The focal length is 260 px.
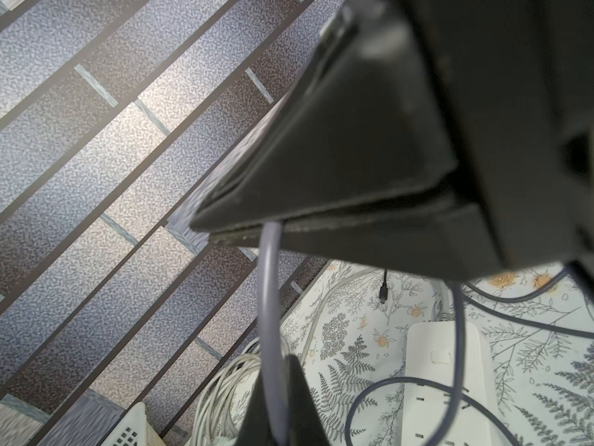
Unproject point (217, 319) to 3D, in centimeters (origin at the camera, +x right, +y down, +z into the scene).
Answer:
(-16.4, 18.3, 53.3)

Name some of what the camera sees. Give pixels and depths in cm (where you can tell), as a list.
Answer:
- white power strip [432,417]: 26.5 cm
- thin dark cable [269,293]
- small black plug [383,295]: 41.9 cm

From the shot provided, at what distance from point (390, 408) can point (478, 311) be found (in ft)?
0.48

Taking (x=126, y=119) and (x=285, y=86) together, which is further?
(x=285, y=86)

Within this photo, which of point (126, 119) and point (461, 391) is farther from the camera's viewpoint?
point (126, 119)

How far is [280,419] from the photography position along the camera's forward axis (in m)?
0.07

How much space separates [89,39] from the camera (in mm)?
386

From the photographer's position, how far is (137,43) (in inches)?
16.27

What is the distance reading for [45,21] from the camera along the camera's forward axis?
362 millimetres

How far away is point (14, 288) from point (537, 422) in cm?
66.9

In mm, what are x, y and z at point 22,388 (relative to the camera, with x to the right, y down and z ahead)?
(-456, 256, 410)

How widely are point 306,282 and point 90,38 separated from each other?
0.57m

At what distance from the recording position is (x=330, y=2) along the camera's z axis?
21.09 inches

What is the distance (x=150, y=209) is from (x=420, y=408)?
466mm

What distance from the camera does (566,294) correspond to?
28.9 cm

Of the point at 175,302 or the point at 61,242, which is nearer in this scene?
the point at 61,242

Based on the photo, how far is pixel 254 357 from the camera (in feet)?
1.54

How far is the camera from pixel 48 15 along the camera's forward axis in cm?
36.2
